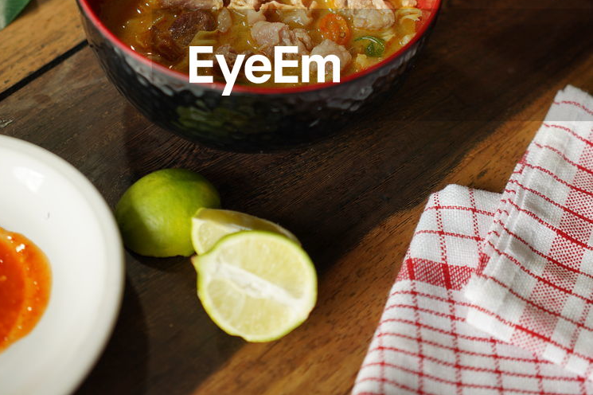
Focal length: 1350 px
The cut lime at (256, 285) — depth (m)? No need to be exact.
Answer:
Approximately 0.49 metres.
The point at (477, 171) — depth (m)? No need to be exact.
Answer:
Approximately 0.56 metres.
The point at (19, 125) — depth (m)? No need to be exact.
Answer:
Approximately 0.57 metres.
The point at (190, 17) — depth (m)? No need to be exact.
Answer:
Approximately 0.56 metres.
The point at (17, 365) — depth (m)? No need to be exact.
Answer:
Approximately 0.48 metres.
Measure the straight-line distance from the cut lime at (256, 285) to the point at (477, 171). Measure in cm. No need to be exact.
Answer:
About 12 centimetres, straight-line.
